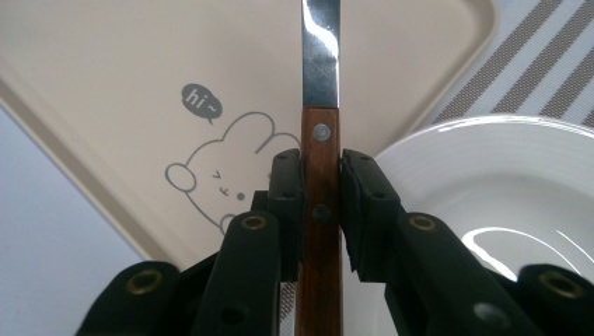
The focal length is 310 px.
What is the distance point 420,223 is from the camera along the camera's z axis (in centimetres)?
7.1

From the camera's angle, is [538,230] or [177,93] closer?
[538,230]

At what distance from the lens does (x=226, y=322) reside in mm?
47

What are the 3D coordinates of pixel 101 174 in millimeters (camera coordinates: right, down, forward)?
(-120, 4, 186)

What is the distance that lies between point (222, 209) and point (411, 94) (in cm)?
13.7

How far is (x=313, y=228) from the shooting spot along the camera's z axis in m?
0.089

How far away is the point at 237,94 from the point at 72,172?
10.7 centimetres

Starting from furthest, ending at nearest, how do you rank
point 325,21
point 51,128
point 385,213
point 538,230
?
point 51,128, point 538,230, point 325,21, point 385,213

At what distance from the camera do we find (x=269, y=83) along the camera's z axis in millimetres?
199

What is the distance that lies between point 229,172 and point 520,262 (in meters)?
0.171

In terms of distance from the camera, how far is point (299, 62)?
20.2 centimetres

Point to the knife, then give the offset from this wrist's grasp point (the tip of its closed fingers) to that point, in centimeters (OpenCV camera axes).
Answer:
[321, 132], offset (-0.1, -1.7, -2.1)

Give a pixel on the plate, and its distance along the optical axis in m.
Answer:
(491, 182), 0.157 m

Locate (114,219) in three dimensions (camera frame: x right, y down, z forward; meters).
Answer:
(-0.103, 0.029, 0.171)

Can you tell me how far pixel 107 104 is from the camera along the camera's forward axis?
198 mm

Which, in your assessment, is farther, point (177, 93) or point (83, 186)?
point (177, 93)

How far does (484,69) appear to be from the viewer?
19.9 cm

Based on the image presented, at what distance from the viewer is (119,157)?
189mm

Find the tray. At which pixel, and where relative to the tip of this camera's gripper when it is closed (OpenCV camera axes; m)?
(140, 69), offset (-0.114, -0.073, 0.092)
